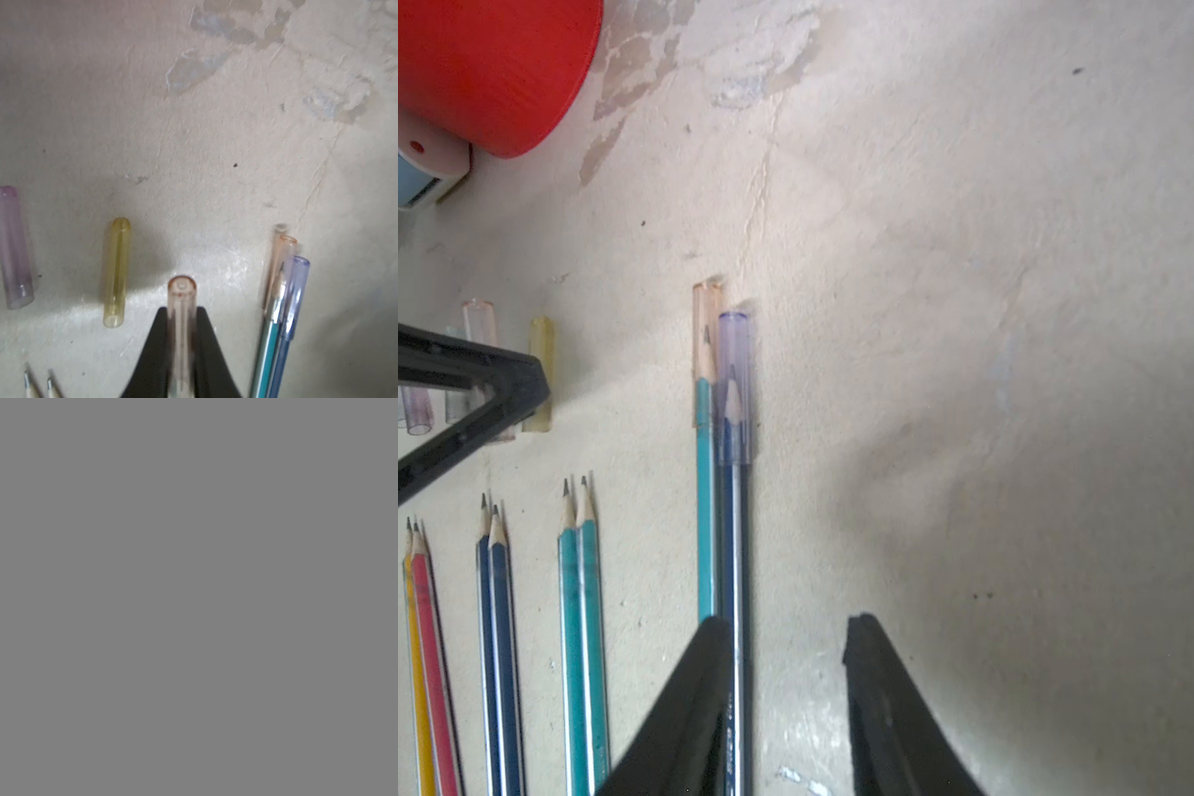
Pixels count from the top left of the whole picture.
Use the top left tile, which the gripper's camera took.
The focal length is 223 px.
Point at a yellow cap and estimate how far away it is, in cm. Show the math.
Location: (116, 272)
Opposite edges: (111, 327), (121, 217)
Size in the image = sqrt((121 - 111)^2 + (327 - 217)^2) = 110 px
Real size: about 5.3 cm
Depth = focal length * real size / size in the image = 223 * 5.3 / 110 = 10.7 cm
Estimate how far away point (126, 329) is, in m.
0.114
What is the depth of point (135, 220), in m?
0.108
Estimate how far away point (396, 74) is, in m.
0.137
